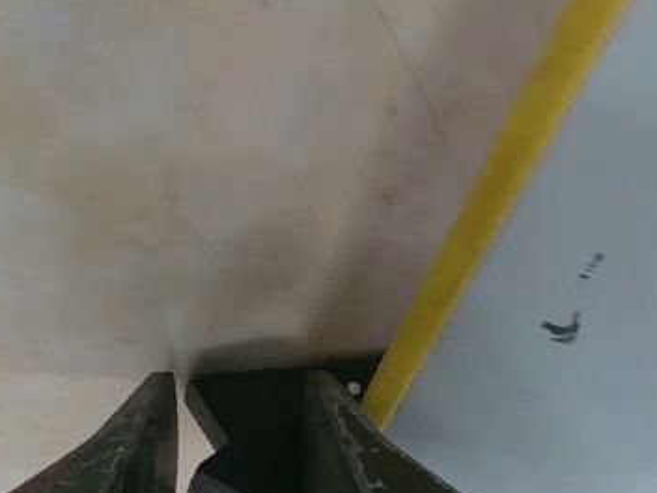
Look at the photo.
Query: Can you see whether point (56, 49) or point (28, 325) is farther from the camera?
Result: Point (28, 325) is more distant.
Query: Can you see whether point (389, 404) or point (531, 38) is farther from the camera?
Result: Point (389, 404) is more distant.
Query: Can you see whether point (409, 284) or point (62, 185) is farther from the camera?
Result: Point (409, 284) is more distant.
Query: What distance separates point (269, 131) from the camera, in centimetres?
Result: Looks like 12 centimeters.
